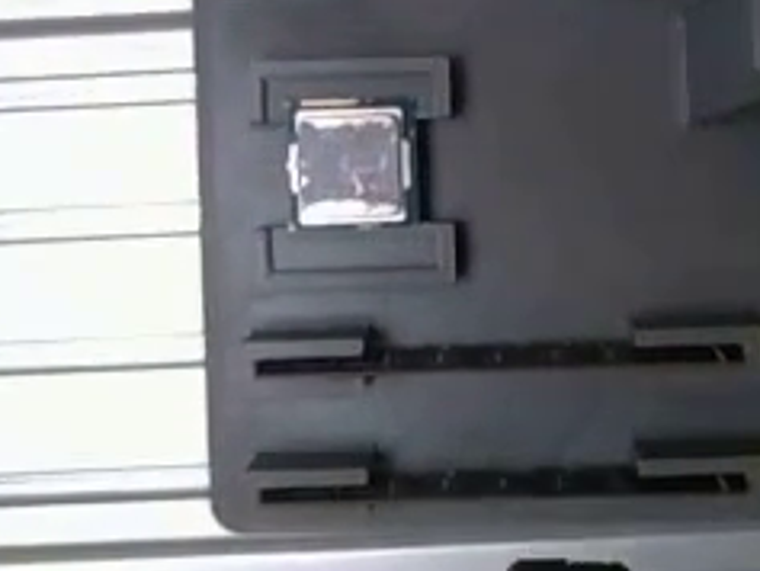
camera-to-processor chip at pixel (347,149) distance = 35.5 centimetres
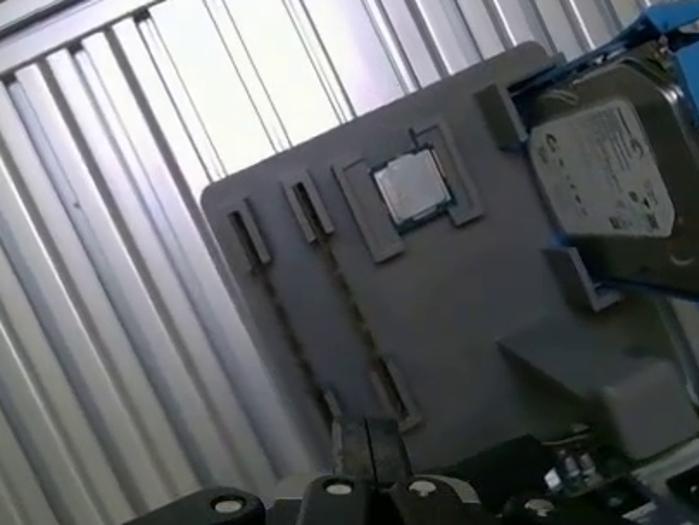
camera-to-square silver processor chip at pixel (413,189) distance = 35.9 centimetres
